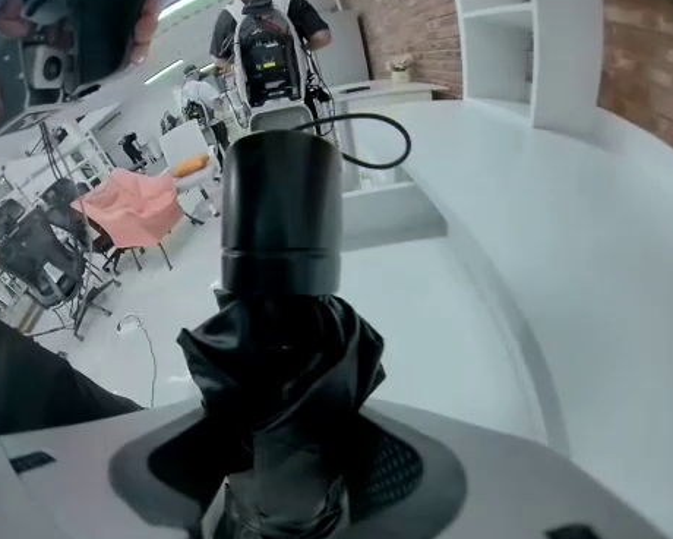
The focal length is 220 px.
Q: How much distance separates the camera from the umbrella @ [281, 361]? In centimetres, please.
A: About 7.8 cm.
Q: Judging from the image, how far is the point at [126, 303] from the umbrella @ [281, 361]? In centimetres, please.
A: About 197.8 cm.
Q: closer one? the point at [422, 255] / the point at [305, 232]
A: The point at [305, 232].
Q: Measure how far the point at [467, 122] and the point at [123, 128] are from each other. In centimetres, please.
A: About 537.6 cm.
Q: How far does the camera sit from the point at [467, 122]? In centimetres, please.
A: About 38.6 cm.
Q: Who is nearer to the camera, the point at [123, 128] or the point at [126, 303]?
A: The point at [126, 303].
